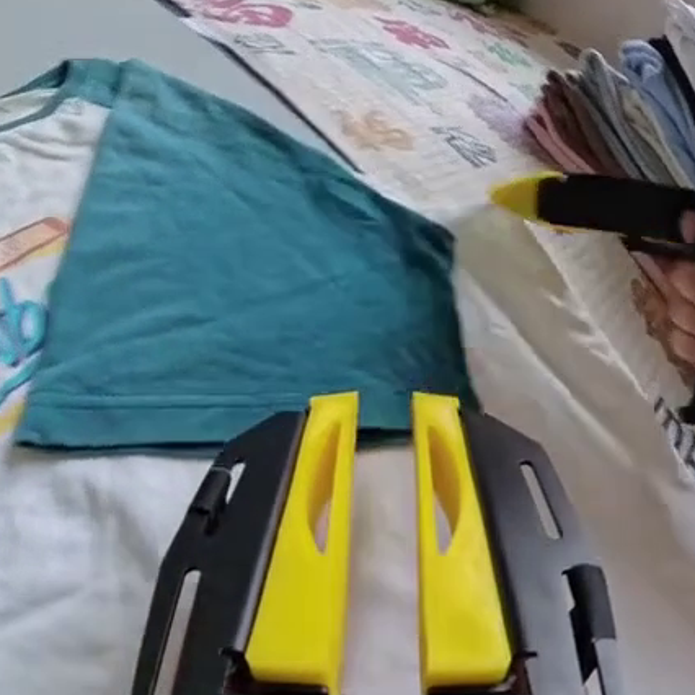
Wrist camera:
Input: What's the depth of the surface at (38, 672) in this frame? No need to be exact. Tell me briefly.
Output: Looks like 284 mm.
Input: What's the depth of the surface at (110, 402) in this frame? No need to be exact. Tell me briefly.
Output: Looks like 444 mm.
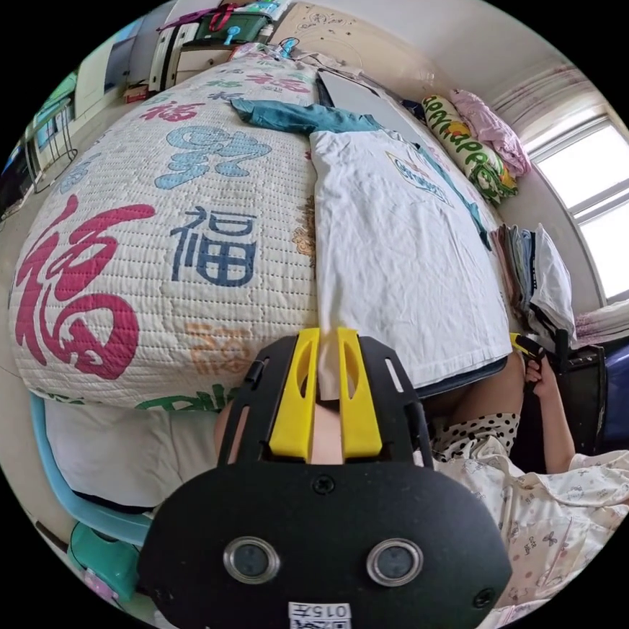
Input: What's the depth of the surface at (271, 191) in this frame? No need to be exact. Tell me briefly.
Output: Looks like 538 mm.
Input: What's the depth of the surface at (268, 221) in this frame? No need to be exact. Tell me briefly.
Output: Looks like 486 mm.
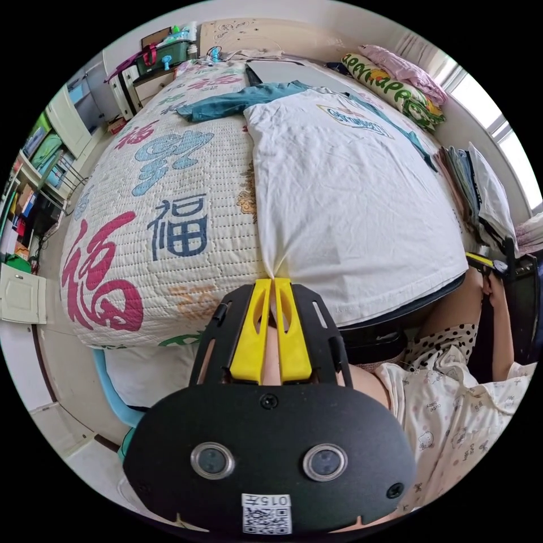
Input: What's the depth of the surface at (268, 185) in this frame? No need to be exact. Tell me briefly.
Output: Looks like 434 mm.
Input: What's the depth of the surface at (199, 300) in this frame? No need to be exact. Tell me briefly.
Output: Looks like 422 mm.
